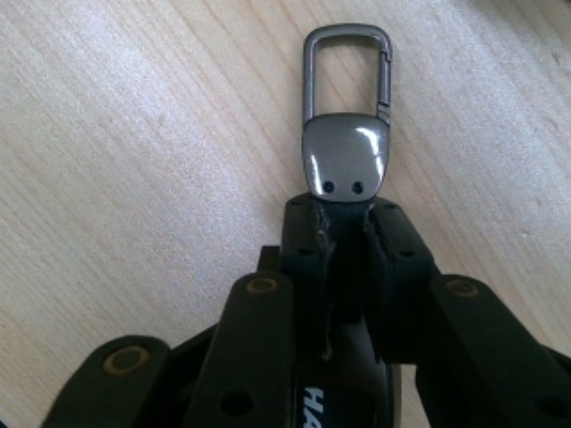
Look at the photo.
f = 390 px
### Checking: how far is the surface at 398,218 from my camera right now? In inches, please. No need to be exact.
3in

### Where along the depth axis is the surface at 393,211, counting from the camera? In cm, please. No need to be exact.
8cm

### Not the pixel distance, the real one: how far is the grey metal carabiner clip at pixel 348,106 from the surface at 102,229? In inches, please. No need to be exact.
3in

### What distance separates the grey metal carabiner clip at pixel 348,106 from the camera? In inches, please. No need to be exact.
4in

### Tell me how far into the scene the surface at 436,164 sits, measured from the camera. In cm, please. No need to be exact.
10cm

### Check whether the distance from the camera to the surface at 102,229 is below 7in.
Yes

